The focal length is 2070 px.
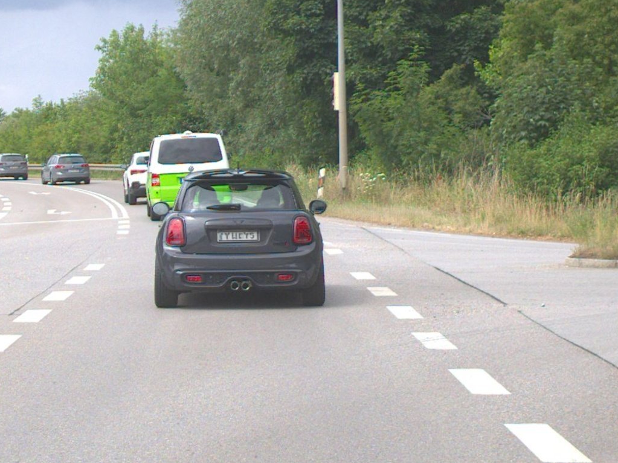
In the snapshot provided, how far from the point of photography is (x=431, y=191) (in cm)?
4589

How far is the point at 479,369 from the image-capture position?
49.7 ft

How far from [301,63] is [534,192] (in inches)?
842

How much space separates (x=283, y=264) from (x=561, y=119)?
23464 millimetres

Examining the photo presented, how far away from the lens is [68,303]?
2207cm

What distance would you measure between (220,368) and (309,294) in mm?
4793

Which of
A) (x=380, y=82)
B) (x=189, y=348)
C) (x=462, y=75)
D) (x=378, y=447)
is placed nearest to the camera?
(x=378, y=447)

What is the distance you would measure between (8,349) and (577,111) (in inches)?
1075

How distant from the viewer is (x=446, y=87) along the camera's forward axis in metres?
52.6

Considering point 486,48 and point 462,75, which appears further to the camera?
point 486,48

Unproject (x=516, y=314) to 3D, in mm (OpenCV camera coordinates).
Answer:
(1992, 789, 20077)

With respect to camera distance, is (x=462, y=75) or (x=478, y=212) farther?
(x=462, y=75)

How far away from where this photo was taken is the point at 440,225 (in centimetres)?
4010

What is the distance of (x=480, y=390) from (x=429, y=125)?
33.7 meters

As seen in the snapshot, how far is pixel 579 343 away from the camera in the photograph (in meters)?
17.4

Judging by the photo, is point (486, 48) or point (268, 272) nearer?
point (268, 272)

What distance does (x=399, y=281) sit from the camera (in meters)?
25.2

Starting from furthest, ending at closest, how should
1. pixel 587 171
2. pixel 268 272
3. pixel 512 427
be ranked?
pixel 587 171, pixel 268 272, pixel 512 427

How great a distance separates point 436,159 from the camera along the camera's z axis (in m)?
47.2

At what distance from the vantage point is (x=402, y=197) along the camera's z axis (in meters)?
46.2

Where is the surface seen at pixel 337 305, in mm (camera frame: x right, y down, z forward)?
(285, 726, 20426)

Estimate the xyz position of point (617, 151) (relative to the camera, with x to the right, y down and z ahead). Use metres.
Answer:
(5.71, -1.48, 38.64)

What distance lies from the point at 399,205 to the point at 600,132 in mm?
4587
